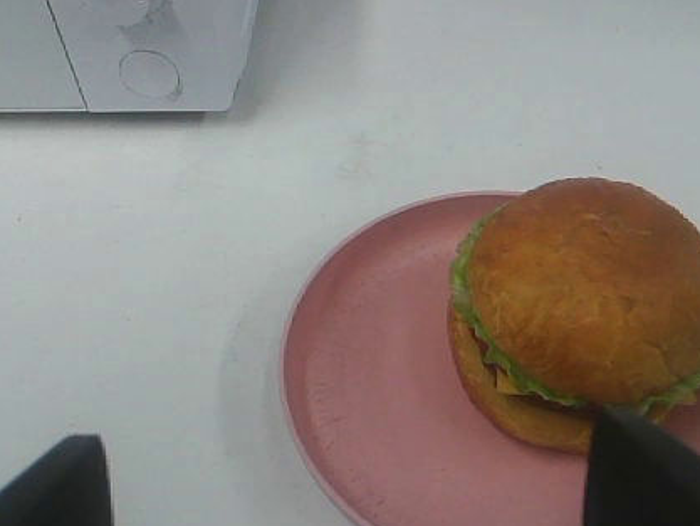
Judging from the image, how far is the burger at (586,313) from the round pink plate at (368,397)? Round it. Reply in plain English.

Going straight from the burger at (586,313) to the round pink plate at (368,397) covers 13 centimeters.

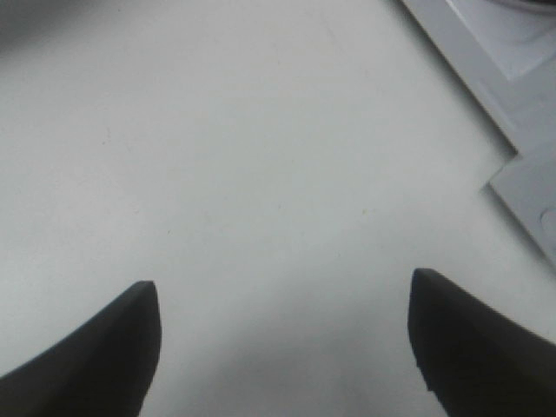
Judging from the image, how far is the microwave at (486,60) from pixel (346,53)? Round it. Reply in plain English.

Going straight from the microwave at (486,60) to pixel (346,53) covers 9 centimeters.

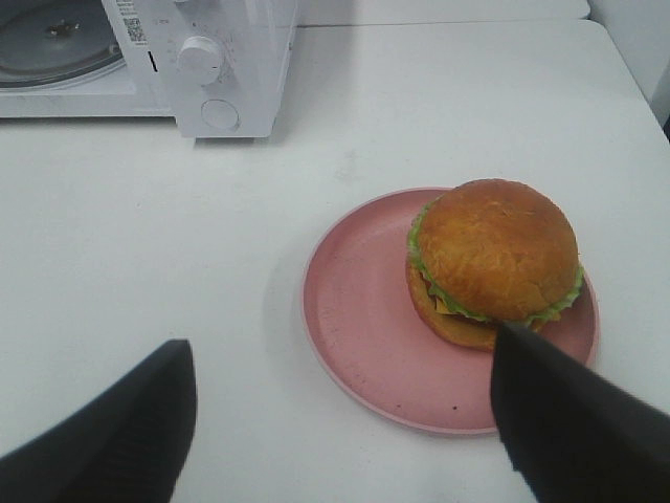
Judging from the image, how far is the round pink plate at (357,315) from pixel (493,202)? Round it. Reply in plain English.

Going straight from the round pink plate at (357,315) to pixel (493,202) covers 14 centimeters.

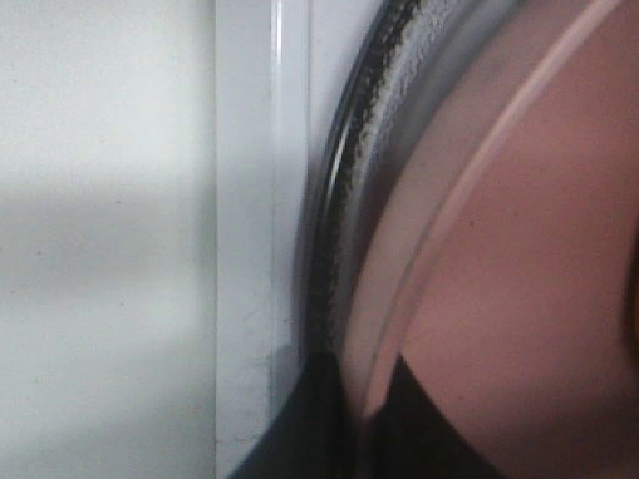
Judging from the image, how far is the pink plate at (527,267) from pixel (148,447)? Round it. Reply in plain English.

Going straight from the pink plate at (527,267) to pixel (148,447) covers 11 centimeters.

